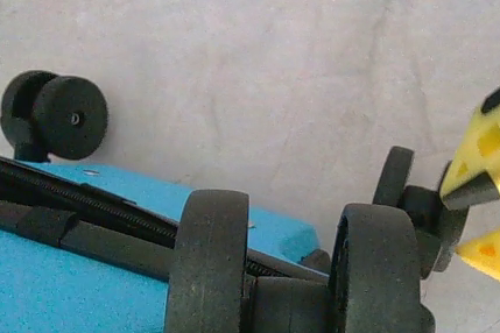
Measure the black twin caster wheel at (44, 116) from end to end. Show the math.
Physical size ≈ 6.9 cm
Edges: (0, 116), (107, 116)
Apparent size = 107 - 0 = 107 px
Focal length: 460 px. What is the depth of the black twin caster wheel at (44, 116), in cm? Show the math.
Depth = focal length · physical size / apparent size = 460 · 6.9 / 107 = 29.7 cm
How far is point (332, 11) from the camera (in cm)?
30.3
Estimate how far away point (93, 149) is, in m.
0.338
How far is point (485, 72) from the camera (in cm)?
28.0
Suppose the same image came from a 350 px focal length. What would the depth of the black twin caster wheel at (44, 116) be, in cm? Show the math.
Depth = focal length · physical size / apparent size = 350 · 6.9 / 107 = 22.6 cm
